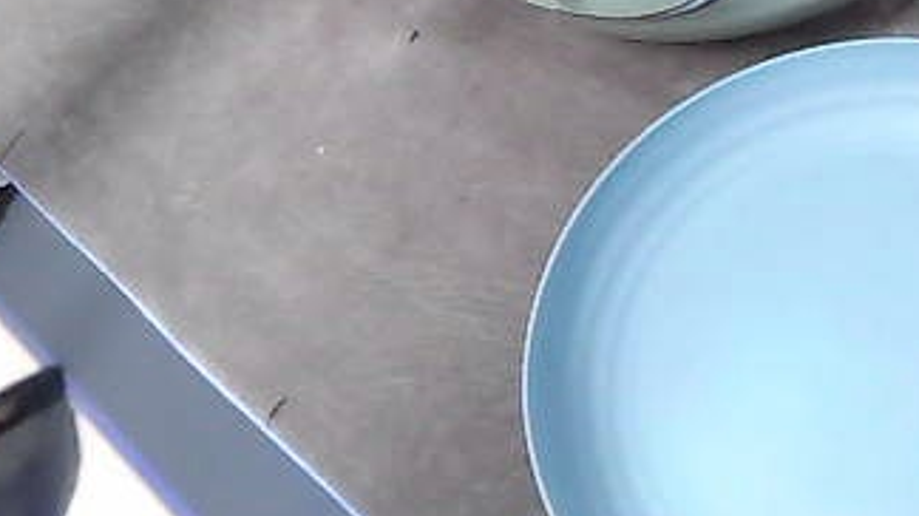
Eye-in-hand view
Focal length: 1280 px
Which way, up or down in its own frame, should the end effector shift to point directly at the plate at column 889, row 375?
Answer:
down
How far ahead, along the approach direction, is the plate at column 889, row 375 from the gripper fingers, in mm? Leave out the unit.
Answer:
207
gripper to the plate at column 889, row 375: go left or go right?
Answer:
right
